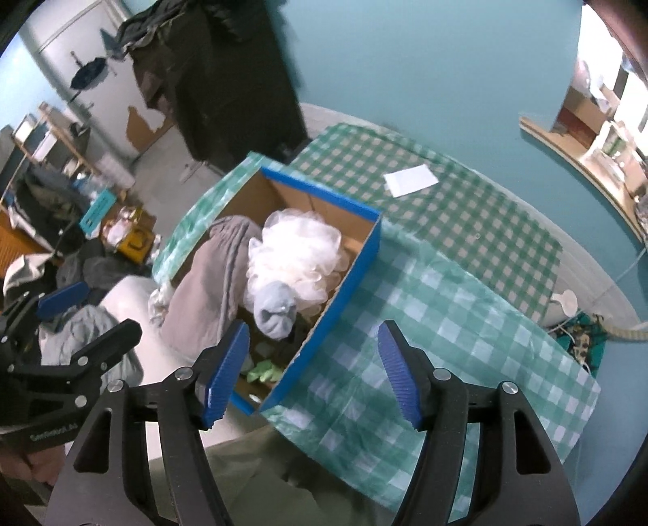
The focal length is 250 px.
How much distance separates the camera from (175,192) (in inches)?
64.06

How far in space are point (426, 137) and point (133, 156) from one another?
2.782m

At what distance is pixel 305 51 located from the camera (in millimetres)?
765

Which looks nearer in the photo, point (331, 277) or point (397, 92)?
point (331, 277)

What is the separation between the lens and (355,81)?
0.786 metres

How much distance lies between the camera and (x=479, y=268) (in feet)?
2.224

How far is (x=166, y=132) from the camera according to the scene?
84.25 inches

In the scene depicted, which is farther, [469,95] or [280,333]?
[469,95]

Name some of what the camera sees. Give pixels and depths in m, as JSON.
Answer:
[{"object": "white paper", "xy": [410, 180], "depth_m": 0.847}]

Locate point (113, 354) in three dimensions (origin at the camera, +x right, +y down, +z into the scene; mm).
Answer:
(-110, 50, 97)

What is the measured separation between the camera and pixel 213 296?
0.986ft

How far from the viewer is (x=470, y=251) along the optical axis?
0.705m

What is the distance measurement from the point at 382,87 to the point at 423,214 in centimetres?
50.1

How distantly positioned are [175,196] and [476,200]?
6.075 ft

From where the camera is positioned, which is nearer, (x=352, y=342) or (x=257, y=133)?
(x=352, y=342)

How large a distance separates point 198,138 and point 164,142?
61.93 inches

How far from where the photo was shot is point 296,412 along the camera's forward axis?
12.99 inches

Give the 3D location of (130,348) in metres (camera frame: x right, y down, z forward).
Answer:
(-0.111, 0.052, 0.114)
